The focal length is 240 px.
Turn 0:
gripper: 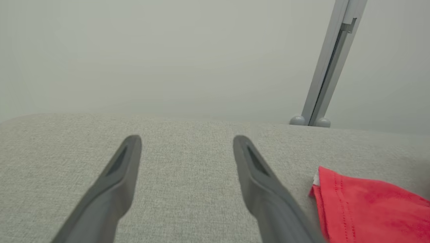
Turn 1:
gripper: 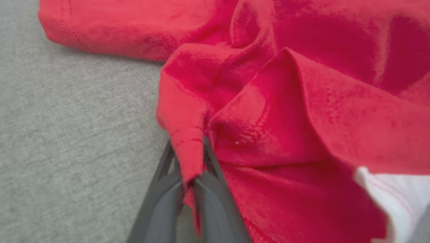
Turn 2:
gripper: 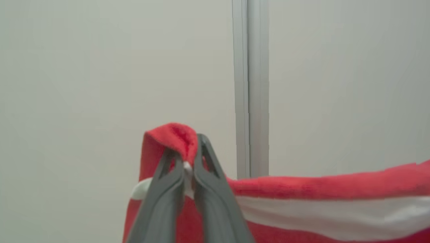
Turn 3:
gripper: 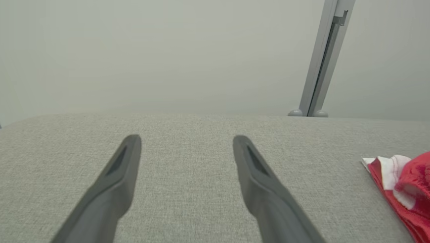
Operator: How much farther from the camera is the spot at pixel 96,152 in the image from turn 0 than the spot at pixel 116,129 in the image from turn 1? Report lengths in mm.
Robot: 175
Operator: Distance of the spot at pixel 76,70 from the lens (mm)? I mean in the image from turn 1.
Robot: 136
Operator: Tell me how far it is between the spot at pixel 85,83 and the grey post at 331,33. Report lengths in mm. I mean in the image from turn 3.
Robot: 681
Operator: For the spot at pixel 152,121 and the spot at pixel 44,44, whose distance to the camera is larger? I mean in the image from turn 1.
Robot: spot at pixel 44,44
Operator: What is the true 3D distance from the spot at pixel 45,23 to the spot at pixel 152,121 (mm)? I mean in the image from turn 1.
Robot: 87
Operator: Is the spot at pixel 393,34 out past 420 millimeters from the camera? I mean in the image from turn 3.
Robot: yes
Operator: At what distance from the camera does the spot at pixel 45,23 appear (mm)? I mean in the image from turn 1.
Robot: 130
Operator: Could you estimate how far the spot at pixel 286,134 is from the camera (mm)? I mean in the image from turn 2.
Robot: 484
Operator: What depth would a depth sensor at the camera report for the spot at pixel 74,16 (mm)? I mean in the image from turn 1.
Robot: 133
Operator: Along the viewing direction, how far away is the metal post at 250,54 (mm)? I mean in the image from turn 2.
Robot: 439
